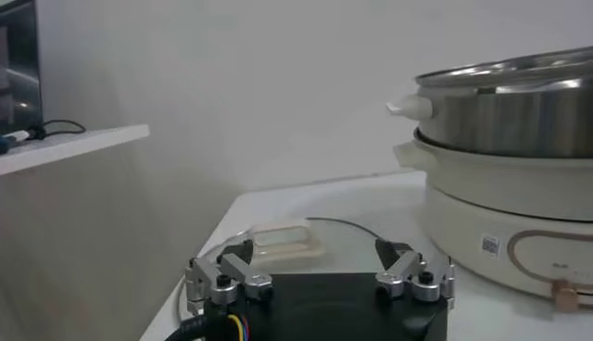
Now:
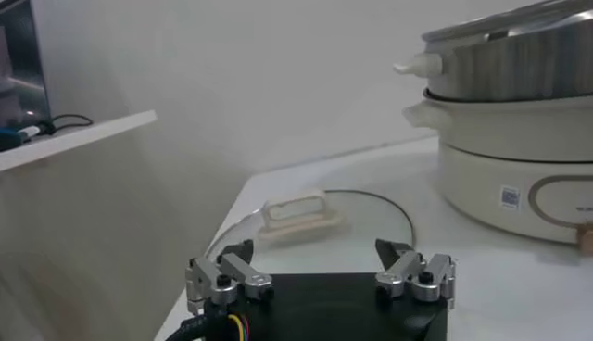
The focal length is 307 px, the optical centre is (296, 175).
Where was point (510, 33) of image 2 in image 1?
[497, 91]
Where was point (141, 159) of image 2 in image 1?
[130, 168]
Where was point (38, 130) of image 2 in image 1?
[28, 135]
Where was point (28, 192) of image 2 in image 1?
[9, 191]
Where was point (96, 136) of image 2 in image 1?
[86, 148]
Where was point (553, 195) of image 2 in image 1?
[531, 249]
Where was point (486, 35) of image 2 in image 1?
[476, 89]
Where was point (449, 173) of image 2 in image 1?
[434, 214]
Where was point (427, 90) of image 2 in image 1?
[417, 130]
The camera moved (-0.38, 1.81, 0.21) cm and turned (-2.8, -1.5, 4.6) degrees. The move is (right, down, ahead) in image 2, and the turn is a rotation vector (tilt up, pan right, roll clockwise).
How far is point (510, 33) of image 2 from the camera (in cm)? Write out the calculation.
Match in image 1: (497, 91)
Lens distortion: small
With the camera's turn undone = (497, 91) rotated by (2.8, 1.5, -4.6) degrees = (504, 56)
Disparity in y = 56 - 33 = 23 px
Pixels from centre = 56 - 175 = -119 px
Depth = (focal length * move down - pixels from centre * move ahead) / disparity = (307 * 1.81 - (-119) * 0.21) / 23 = (555.67 - (-24.99)) / 23 = 580.66 / 23 = 25.2 cm
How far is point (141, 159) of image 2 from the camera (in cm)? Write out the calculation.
Match in image 1: (130, 168)
Lens distortion: small
With the camera's turn undone = (130, 168) rotated by (2.8, 1.5, -4.6) degrees = (139, 166)
Disparity in y = 166 - 159 = 7 px, too small to triangulate
Depth by eye ~ 76.4 cm
